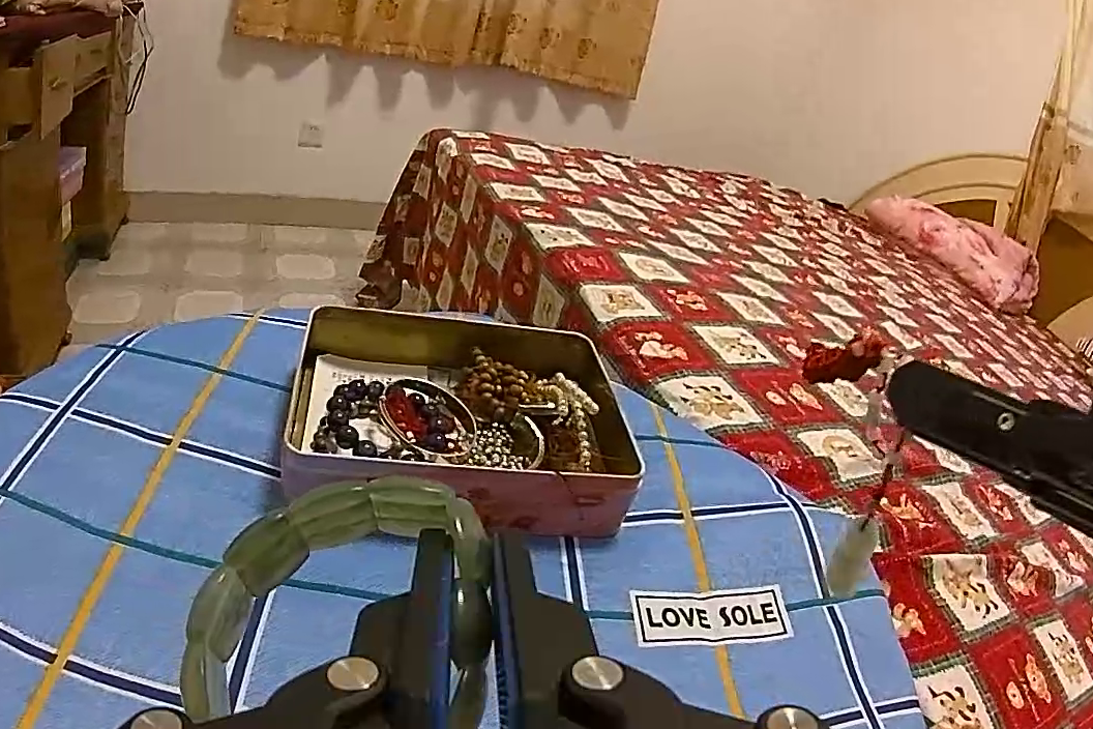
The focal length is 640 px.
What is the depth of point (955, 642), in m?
0.321
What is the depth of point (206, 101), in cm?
190.6
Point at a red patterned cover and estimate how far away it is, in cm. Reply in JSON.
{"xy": [703, 281], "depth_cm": 79.6}
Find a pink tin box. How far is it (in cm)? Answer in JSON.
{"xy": [530, 500], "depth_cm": 34.0}
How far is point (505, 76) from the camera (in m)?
2.143
